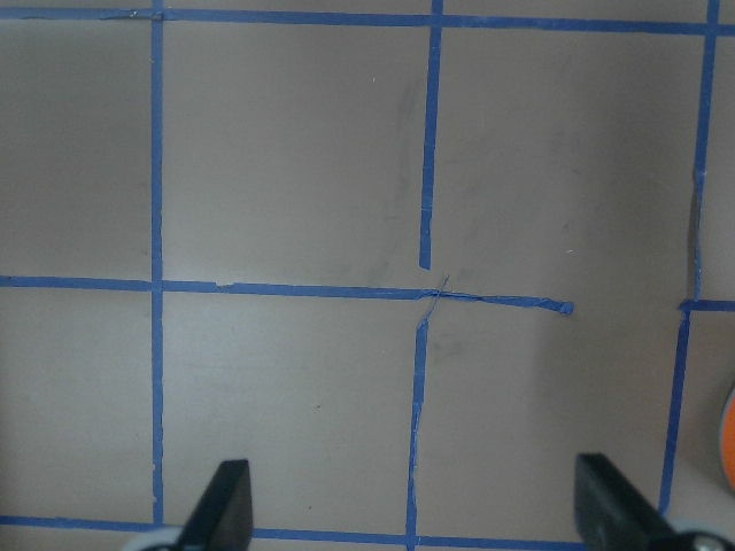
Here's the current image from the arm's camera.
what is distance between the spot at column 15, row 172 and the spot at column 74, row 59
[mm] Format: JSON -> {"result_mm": 115}
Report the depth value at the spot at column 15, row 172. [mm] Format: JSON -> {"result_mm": 481}
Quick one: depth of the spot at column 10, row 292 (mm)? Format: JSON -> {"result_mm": 492}
